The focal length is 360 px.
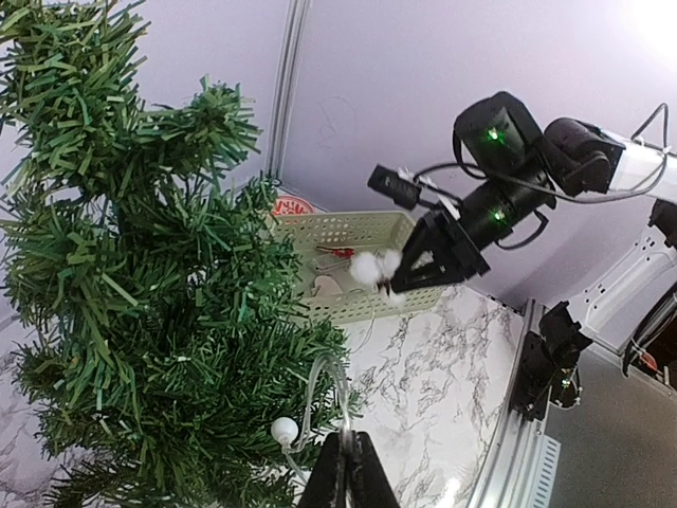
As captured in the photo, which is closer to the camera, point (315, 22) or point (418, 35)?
point (418, 35)

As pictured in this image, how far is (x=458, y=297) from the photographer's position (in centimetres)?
68.6

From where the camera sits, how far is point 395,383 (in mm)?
508

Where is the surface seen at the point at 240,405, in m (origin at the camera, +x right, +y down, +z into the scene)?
(-0.069, 0.095, 0.215)

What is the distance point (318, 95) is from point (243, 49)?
0.700 ft

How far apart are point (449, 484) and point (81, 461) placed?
0.470 meters

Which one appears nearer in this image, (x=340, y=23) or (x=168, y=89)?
(x=168, y=89)

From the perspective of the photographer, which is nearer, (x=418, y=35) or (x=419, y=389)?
(x=419, y=389)

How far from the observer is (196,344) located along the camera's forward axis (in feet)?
0.451

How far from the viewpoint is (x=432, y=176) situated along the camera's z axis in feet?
2.420

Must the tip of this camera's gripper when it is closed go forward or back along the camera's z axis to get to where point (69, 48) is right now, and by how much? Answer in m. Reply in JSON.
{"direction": "back", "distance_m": 0.023}

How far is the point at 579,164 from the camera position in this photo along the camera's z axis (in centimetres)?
27.7

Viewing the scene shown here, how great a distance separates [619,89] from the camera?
1.479 feet

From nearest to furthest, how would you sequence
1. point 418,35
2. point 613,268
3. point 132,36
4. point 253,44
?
1. point 132,36
2. point 613,268
3. point 418,35
4. point 253,44

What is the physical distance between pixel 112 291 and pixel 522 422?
586 mm

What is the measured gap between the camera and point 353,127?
2.554 feet

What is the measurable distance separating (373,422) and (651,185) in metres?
0.462

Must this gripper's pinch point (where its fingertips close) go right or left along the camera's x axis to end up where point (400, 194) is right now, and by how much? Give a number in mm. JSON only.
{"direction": "right", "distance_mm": 55}

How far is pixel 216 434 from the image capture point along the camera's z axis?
8.25 inches

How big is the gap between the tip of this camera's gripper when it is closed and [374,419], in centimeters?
39.9

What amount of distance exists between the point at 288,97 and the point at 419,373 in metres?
0.691

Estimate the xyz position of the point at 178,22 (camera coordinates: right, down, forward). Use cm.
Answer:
(-29.0, -41.3, 47.8)

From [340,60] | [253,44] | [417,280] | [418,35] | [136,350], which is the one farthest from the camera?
[340,60]

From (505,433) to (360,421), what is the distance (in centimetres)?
23.0

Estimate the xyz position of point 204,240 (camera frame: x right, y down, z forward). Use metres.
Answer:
(-0.047, -0.007, 0.112)

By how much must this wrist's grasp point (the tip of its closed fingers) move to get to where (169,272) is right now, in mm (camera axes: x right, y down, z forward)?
(-72, -48, 40)

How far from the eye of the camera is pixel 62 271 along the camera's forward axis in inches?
3.16
